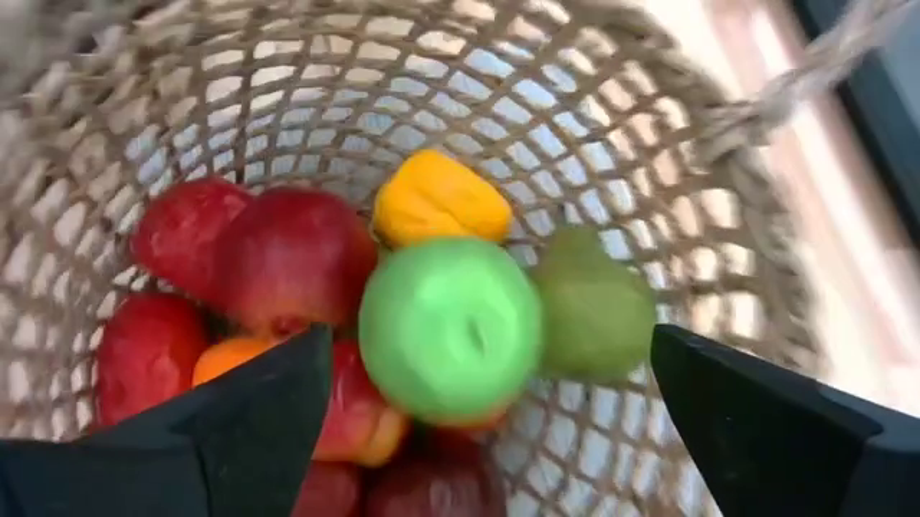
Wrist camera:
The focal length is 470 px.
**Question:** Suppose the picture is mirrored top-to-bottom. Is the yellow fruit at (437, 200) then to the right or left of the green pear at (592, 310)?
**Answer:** Left

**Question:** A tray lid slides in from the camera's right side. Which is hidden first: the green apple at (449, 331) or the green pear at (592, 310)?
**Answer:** The green pear

